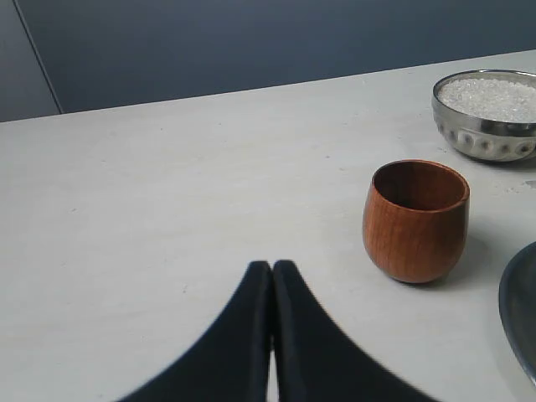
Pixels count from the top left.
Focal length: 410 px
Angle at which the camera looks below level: 37 deg
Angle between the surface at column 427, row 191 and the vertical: 0 deg
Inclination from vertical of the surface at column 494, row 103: 89 deg
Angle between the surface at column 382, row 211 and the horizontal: 85 deg
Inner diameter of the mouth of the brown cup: 6.4 centimetres
